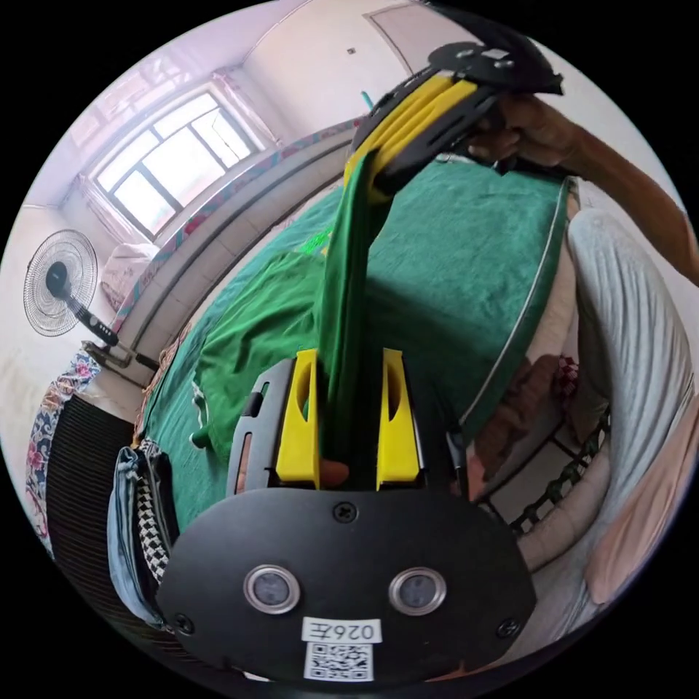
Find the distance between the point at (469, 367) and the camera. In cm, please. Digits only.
17.8

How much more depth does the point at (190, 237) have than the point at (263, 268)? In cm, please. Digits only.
35.8

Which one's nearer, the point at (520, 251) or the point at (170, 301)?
point at (520, 251)

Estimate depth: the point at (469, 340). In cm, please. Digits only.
19.1

